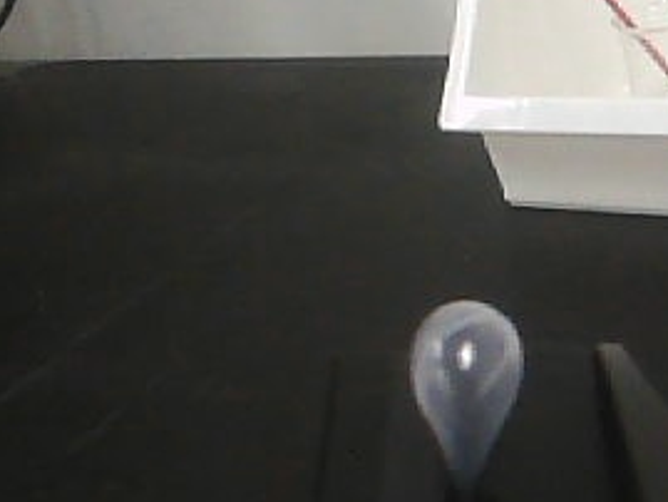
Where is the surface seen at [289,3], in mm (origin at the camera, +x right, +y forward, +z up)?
(-34, 896, 182)

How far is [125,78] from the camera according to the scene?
0.99m

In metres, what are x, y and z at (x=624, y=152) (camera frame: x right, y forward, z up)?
(0.127, 0.527, 0.042)

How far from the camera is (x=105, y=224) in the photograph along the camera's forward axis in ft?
2.32

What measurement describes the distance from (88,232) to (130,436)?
233 mm

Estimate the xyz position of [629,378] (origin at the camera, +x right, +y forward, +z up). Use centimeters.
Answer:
(2.7, 11.0, -1.2)

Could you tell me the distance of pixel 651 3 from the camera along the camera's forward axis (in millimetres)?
651

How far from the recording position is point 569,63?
1.957 feet

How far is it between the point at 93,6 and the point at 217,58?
128 mm

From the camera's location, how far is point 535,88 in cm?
58.2

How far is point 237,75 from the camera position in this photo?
915mm

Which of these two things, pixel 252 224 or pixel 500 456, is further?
pixel 252 224

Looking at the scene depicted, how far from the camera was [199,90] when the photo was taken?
90.0cm

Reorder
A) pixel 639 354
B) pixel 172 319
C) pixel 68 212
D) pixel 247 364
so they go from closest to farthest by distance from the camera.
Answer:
pixel 639 354 < pixel 247 364 < pixel 172 319 < pixel 68 212

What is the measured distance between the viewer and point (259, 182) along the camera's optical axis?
705 mm

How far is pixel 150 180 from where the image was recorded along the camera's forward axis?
755 millimetres

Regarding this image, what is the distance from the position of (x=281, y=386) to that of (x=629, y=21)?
243 mm

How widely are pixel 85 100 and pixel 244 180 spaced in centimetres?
28.6

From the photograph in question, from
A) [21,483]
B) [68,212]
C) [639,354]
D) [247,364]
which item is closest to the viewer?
[639,354]

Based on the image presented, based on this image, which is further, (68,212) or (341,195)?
(68,212)

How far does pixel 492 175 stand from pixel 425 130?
92mm

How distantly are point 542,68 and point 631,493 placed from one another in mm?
513

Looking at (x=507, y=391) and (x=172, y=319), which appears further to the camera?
(x=172, y=319)
